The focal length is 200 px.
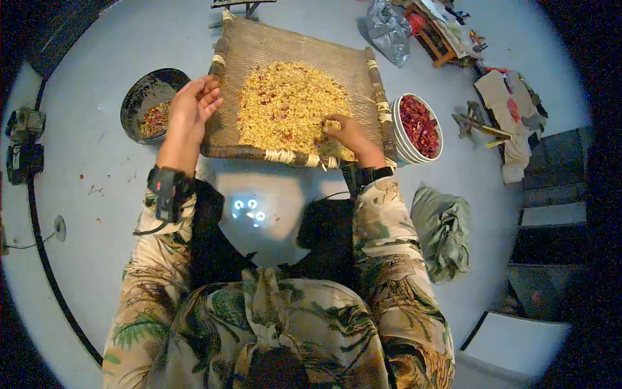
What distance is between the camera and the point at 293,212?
0.835 metres

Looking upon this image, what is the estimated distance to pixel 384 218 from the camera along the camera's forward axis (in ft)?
1.094

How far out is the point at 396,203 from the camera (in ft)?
1.102

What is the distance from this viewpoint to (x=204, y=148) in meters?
0.427

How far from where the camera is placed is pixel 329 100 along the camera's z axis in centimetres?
58.0

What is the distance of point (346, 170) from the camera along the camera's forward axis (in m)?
0.426

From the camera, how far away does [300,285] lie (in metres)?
0.267

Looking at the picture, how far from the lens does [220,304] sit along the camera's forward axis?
20.4 centimetres

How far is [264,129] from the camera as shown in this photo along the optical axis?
0.532m
